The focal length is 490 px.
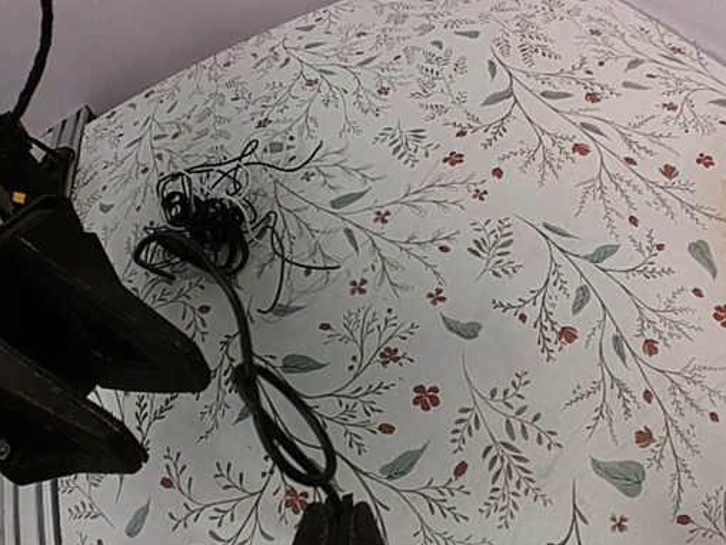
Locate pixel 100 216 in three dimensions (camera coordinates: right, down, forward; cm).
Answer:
(-27.6, -5.9, 46.2)

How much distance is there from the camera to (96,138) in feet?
1.883

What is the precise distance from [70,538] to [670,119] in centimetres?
57.7

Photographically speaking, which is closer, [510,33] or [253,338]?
[253,338]

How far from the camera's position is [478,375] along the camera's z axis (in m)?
0.277

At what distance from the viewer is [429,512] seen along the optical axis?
23.7 centimetres

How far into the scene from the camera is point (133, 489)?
279 mm

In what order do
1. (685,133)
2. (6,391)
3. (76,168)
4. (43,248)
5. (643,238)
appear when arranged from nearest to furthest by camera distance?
(6,391) → (43,248) → (643,238) → (685,133) → (76,168)

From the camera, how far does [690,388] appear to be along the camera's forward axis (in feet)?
0.772

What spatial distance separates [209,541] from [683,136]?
46.1 cm

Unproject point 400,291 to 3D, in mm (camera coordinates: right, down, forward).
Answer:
(25, 12, 323)

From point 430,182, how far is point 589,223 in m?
0.126

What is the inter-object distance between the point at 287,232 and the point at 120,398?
0.183 meters

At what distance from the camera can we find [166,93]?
0.587 meters

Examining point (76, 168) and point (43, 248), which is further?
point (76, 168)

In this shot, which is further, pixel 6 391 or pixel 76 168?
pixel 76 168

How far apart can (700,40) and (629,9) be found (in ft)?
0.308

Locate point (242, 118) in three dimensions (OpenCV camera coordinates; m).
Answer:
(-0.129, -0.167, 0.496)

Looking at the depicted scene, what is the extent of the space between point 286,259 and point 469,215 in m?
0.139

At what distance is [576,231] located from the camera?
12.43 inches

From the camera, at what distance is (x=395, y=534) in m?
0.235

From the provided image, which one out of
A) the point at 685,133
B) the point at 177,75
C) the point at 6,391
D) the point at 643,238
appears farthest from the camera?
the point at 177,75

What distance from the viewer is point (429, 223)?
1.149ft
